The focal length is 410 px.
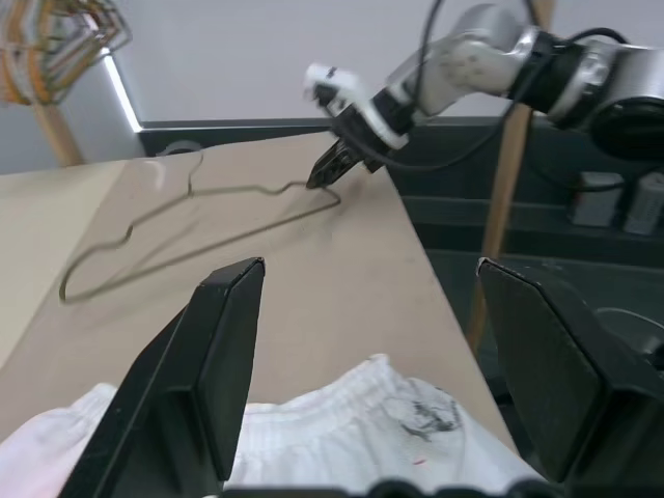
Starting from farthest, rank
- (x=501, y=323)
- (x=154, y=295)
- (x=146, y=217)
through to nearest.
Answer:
(x=146, y=217) > (x=154, y=295) > (x=501, y=323)

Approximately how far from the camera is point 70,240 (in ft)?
1.590

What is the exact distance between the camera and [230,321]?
0.074 meters

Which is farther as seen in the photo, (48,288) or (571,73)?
(48,288)

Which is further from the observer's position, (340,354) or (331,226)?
(331,226)

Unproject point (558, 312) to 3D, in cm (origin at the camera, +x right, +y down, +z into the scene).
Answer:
(4.1, 1.1, 7.2)

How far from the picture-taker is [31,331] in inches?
14.61

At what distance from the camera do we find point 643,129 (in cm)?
31.2

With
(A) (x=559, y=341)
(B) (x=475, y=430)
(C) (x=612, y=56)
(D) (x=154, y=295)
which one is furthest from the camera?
(D) (x=154, y=295)

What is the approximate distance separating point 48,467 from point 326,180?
1.148 feet

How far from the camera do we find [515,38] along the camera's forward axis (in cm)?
33.2

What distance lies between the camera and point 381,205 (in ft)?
1.571

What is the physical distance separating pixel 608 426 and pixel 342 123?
0.383 metres

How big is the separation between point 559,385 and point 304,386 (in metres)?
0.247

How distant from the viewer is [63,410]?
0.922 ft

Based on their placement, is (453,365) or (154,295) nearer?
(453,365)

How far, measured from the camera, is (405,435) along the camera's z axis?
9.84 inches

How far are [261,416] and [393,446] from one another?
8.8cm

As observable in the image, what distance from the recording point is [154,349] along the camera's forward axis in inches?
2.64

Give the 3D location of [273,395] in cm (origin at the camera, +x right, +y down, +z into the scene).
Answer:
(-3.9, 10.3, 29.5)

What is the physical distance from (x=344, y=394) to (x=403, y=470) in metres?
0.060

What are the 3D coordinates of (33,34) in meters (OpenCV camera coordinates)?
(-0.358, -0.266, 0.498)
